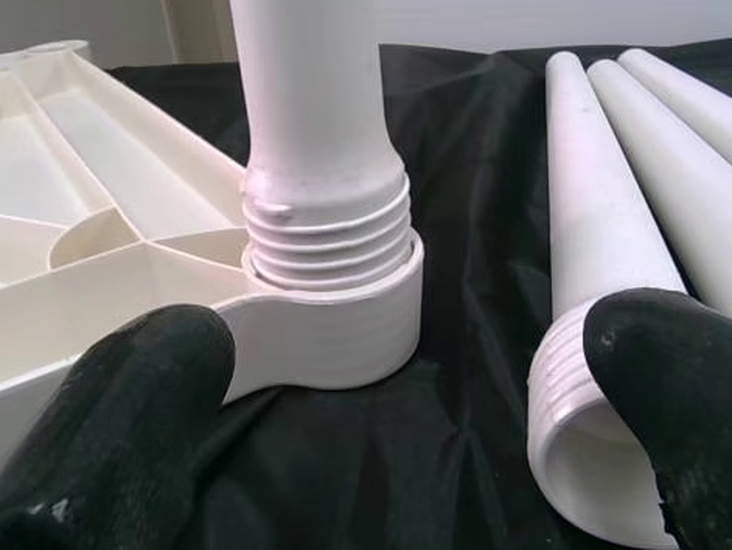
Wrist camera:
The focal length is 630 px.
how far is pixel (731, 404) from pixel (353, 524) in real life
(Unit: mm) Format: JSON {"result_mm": 86}
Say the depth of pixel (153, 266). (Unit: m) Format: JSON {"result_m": 0.18}
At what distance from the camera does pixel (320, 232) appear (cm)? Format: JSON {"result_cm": 15}
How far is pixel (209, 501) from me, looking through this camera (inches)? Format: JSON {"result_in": 6}
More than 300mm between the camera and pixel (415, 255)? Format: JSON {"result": false}
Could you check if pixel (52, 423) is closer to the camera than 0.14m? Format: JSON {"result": true}
